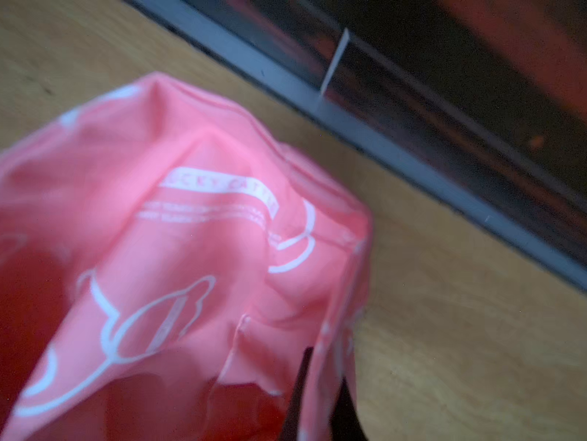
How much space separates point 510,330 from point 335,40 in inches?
9.76

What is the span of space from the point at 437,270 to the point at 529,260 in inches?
4.27

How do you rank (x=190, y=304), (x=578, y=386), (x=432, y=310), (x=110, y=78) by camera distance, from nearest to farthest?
(x=190, y=304)
(x=110, y=78)
(x=432, y=310)
(x=578, y=386)

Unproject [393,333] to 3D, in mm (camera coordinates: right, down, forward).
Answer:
(68, 71, 163)

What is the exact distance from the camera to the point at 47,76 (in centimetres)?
14.5

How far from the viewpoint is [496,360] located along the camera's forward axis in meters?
0.183

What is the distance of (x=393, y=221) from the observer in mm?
183

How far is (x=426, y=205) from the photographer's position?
19.4 centimetres

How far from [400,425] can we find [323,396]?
127mm

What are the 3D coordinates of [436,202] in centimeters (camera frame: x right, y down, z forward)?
(11.9, -1.4, 19.8)

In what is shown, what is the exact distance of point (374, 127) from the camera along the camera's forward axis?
0.646 feet

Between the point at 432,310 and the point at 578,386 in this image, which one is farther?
the point at 578,386

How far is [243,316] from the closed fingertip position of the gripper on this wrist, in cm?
5.1

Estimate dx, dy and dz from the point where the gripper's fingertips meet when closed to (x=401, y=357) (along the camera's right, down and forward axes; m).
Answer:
(0.067, 0.035, 0.067)

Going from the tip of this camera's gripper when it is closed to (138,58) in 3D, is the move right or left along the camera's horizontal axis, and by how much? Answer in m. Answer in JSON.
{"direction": "left", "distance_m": 0.103}

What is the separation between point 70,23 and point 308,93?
0.496ft

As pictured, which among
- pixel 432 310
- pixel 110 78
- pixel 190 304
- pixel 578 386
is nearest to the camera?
pixel 190 304

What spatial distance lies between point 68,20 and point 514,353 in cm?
38.0

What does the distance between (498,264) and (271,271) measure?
0.663 ft

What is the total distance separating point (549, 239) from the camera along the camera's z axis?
0.696ft

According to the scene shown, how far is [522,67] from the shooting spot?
118 millimetres

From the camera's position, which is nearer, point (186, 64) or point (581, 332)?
point (186, 64)

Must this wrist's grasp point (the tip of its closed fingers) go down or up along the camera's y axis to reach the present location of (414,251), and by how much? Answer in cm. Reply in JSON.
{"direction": "up", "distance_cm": 2.9}

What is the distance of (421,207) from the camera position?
7.59 inches

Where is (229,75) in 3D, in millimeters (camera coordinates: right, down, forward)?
(-44, -95, 176)

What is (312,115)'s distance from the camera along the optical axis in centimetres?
18.8

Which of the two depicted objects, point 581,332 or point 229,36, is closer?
point 229,36
